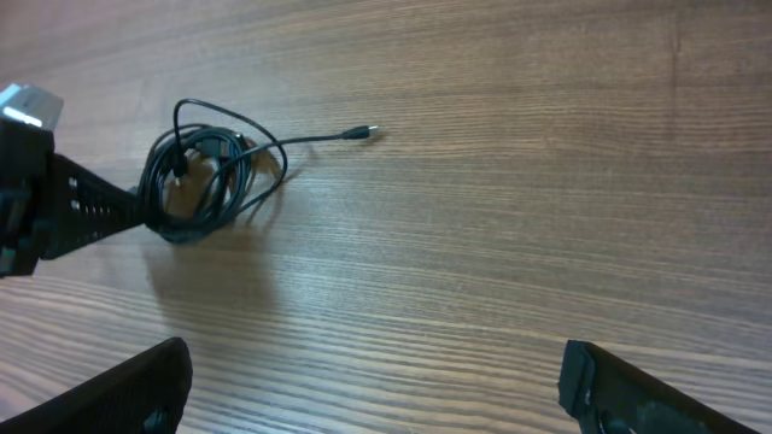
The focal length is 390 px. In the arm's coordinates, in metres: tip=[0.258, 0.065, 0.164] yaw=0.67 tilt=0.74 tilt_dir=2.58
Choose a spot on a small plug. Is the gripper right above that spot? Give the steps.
Small plug: at (357, 133)
Where the gripper would land: (461, 334)
Gap right in the picture ≈ -0.076 m
Gap up in the picture ≈ 0.156 m
Picture right, in the arm's axes = (cos(yaw), sin(yaw)) = (cos(0.67), sin(0.67)) = (0.784, 0.621)
Picture up, in the arm's axes = (-sin(yaw), cos(yaw)) = (-0.621, 0.784)
Move = gap right * picture right + gap up * picture up = -0.076 * (0.784, 0.621) + 0.156 * (-0.621, 0.784) = (-0.156, 0.075) m
Target = tip + move = (0.258, 0.065) + (-0.156, 0.075) = (0.102, 0.140) m
Distance to move = sqrt((-0.156)^2 + 0.075^2) = 0.173 m
Lined up (within 0.02 m)? 0.173 >= 0.02, so no
